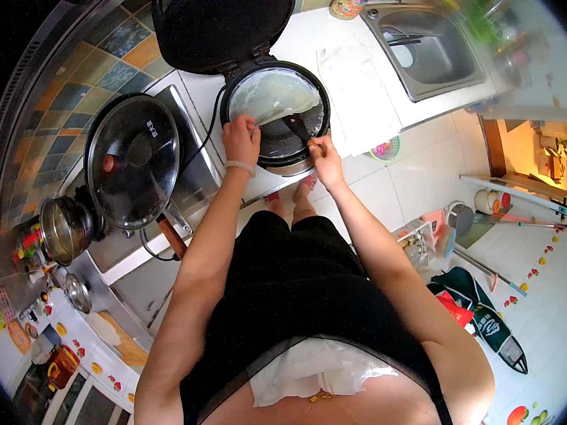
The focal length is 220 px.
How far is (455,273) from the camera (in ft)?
3.408

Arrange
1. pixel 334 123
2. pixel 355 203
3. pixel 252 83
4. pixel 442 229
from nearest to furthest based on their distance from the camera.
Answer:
pixel 355 203, pixel 252 83, pixel 334 123, pixel 442 229

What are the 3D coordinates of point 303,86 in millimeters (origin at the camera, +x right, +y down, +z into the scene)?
(51, -332, 503)

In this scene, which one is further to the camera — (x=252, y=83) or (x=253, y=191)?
(x=253, y=191)

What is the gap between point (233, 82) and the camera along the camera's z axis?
47.9 centimetres

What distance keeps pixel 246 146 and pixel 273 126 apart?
16.0 cm

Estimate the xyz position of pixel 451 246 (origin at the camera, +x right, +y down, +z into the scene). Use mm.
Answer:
(1205, 239, 1211)

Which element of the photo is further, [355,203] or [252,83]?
[252,83]

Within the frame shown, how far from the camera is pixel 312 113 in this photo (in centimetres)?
53.1

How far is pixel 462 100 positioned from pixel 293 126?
2.211 feet

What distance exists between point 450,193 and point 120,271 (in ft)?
6.698

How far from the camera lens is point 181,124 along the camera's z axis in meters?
0.531

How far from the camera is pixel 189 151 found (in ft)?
1.821

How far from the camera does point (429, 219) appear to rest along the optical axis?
1365 millimetres

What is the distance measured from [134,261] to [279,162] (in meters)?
0.596

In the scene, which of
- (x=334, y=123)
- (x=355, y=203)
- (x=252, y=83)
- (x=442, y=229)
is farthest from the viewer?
(x=442, y=229)

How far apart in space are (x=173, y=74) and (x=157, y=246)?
548 millimetres

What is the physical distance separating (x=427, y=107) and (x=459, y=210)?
3.974 ft

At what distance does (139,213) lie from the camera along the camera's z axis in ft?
1.574

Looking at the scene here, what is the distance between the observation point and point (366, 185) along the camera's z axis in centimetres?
144.7

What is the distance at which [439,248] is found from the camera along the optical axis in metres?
1.269

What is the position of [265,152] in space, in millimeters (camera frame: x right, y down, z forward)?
(-47, -158, 557)

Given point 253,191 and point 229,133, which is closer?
point 229,133
